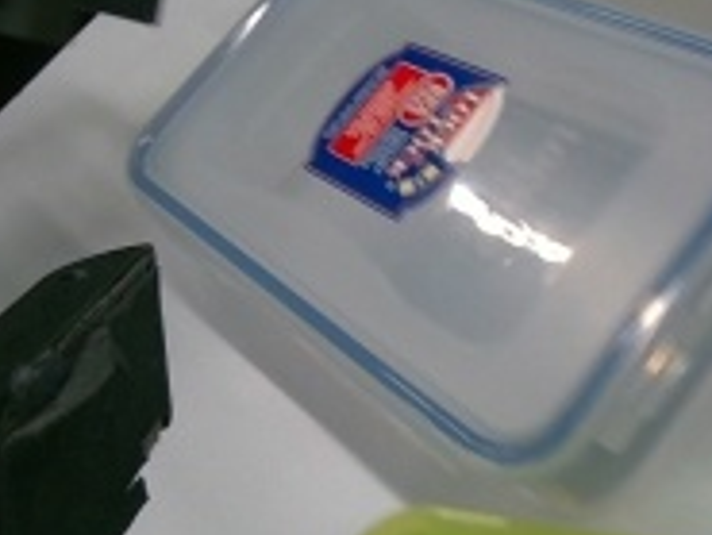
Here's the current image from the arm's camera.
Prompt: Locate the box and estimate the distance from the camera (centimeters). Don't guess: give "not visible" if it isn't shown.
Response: [479, 209], 21.0cm

